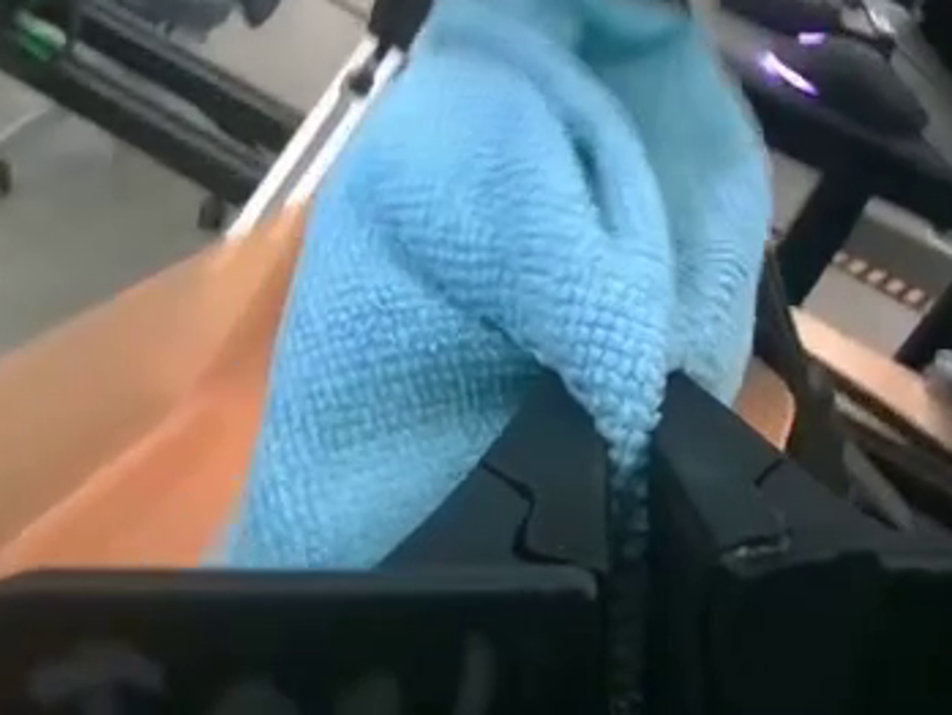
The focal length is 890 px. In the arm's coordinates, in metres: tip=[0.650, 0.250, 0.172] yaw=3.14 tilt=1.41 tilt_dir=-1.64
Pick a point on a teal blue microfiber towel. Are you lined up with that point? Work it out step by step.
Teal blue microfiber towel: at (541, 214)
Going straight down, the gripper lands at: (593, 387)
Offset right in the image ≈ -0.014 m
Offset up in the image ≈ 0.007 m
Image right, in the arm's axes = (cos(yaw), sin(yaw)) = (cos(3.14), sin(3.14)) = (-1.000, 0.002)
Image up, in the arm's axes = (-sin(yaw), cos(yaw)) = (-0.002, -1.000)
Move = offset right × image right + offset up × image up = -0.014 × (-1.000, 0.002) + 0.007 × (-0.002, -1.000) = (0.014, -0.007) m
Target = tip + move = (0.650, 0.250) + (0.014, -0.007) = (0.664, 0.243) m
Length of the move = √(0.014² + (-0.007)²) = 0.016 m
Lined up (within 0.02 m)? 0.016 < 0.02, so yes
